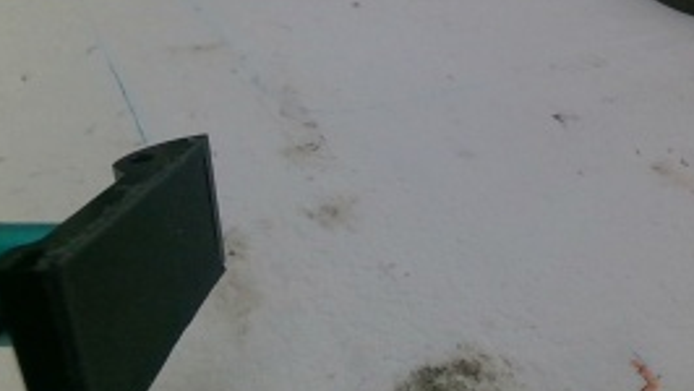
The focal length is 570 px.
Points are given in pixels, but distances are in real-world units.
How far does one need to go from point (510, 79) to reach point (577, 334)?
160mm

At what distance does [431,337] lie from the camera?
15.7 centimetres

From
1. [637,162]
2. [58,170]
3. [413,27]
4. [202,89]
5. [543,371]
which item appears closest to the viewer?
[543,371]

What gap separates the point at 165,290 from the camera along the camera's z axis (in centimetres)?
8.0

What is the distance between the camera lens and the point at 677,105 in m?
0.272

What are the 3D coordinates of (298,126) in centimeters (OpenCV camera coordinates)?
(-1.9, -2.9, 23.5)

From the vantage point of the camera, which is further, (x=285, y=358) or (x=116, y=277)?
(x=285, y=358)

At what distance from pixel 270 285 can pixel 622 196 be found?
137 millimetres

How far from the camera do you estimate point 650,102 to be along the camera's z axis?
272 mm

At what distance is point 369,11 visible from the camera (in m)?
0.340

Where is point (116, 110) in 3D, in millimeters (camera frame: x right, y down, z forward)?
(-90, -34, 236)

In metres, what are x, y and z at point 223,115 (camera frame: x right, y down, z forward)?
(-0.049, -0.033, 0.238)

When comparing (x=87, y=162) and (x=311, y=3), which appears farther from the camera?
(x=311, y=3)

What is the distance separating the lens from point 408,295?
0.168 m

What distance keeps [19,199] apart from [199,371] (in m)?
0.091

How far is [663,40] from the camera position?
34.3 cm

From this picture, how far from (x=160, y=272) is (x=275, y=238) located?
0.105 metres

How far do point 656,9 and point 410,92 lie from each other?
0.851 feet

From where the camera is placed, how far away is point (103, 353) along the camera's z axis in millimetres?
68

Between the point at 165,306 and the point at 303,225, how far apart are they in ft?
0.360

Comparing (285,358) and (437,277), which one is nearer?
(285,358)

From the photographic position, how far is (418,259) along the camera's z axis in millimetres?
179

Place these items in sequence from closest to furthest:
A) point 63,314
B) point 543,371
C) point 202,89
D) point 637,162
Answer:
point 63,314 < point 543,371 < point 637,162 < point 202,89
